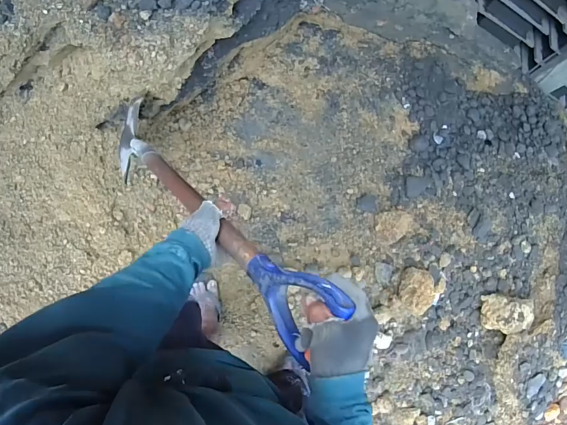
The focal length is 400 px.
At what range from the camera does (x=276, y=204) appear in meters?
1.382

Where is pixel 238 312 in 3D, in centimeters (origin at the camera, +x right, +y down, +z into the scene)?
(-14.7, 33.3, 129.6)

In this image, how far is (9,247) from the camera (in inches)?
41.66

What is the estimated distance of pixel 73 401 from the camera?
0.625 ft

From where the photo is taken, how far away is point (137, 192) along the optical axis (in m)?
1.192

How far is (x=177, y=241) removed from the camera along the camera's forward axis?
1.778ft

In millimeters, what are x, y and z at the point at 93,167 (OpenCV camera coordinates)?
(-563, -150, 1110)

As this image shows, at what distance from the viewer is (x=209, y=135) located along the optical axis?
1.324 m

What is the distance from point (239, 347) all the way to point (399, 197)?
774mm

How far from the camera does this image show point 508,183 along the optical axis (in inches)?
51.64

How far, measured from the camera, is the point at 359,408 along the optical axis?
1.326ft

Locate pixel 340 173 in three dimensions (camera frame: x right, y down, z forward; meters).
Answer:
(0.204, -0.141, 1.406)

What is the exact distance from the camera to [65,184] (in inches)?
42.99
